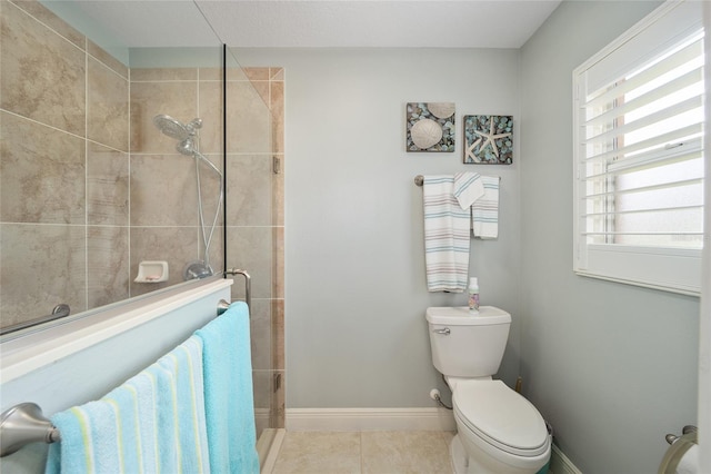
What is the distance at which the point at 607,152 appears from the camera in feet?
3.60

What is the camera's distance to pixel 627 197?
3.62ft

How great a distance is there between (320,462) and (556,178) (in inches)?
73.3

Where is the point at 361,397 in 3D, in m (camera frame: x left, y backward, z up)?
(-0.04, -1.68, -0.96)

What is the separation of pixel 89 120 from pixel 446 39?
169 centimetres

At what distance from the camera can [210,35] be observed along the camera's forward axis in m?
1.17

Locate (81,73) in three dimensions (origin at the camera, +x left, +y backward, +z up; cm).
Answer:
(77, -79, 46)

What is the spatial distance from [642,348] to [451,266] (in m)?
0.81

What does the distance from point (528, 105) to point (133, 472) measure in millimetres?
2108

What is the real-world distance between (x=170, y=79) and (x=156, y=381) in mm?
955

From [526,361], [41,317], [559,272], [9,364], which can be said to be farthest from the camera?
[526,361]

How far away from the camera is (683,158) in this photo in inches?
33.9

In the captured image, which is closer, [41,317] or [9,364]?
[9,364]

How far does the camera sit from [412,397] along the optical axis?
1.68 meters

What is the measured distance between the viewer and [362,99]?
168 cm

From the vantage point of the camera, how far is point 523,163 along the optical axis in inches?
64.7

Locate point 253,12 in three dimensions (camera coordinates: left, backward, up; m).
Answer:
(0.51, -1.41, 1.12)

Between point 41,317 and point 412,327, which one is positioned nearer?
point 41,317

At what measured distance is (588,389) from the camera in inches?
46.9

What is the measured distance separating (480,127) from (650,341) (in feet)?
4.12

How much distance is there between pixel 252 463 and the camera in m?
0.92

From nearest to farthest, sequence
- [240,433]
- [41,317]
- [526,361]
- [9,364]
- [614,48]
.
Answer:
1. [9,364]
2. [41,317]
3. [240,433]
4. [614,48]
5. [526,361]
